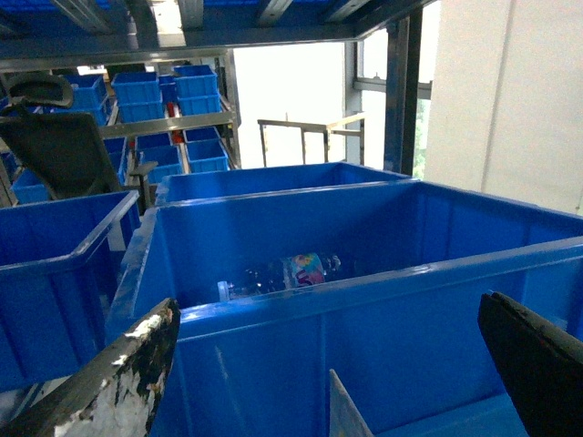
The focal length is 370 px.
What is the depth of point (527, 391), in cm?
8.4
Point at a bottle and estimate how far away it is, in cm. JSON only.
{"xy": [306, 269], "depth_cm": 57.3}
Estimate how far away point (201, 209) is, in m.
0.562
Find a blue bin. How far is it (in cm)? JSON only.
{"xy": [64, 325], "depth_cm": 46.8}
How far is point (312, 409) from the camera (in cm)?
29.2
